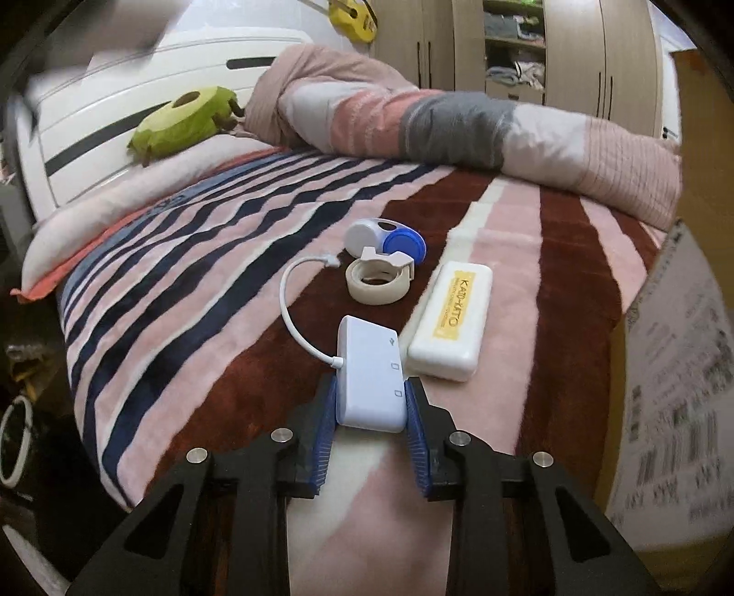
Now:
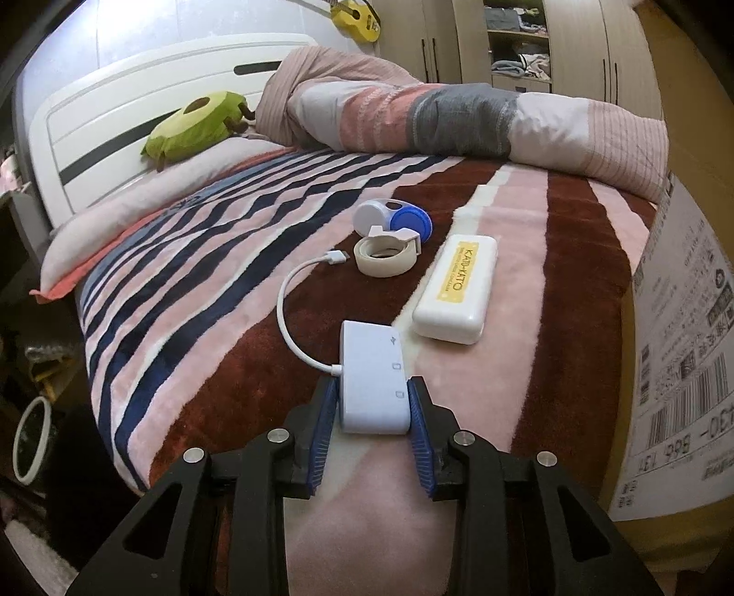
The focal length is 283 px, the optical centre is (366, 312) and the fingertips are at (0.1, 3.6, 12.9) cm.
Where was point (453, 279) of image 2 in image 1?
[448, 313]
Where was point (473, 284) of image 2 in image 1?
[468, 320]
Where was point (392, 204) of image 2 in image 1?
[385, 224]
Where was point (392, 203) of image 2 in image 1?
[385, 223]
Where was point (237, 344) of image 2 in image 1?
[226, 372]
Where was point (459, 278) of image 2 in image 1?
[455, 312]
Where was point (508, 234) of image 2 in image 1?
[503, 261]
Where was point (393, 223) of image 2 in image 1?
[386, 245]
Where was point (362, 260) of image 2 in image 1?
[354, 286]
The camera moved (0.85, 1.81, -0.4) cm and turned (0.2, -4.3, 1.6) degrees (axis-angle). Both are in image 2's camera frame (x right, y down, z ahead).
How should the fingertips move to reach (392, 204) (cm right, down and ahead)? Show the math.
Same point in image 1: (385, 224)
Lens distortion: too large to triangulate
Depth by eye ≈ 20.9 cm
Right of the camera ≈ 2.0 cm
Down from the camera ≈ -8.5 cm
Offset = (right, down, depth) − fingertips = (2.0, -8.5, 20.9) − (0.1, 3.6, 12.9) = (1.9, -12.1, 8.0) cm
Would closing now pinch that exact spot? no
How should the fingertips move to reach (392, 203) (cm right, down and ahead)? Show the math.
Same point in image 1: (385, 223)
Lens distortion: too large to triangulate
Depth by eye ≈ 20.8 cm
Right of the camera ≈ 1.9 cm
Down from the camera ≈ -8.5 cm
Offset = (right, down, depth) − fingertips = (1.9, -8.5, 20.8) − (0.1, 3.6, 12.9) = (1.8, -12.1, 7.9) cm
Would closing now pinch that exact spot? no
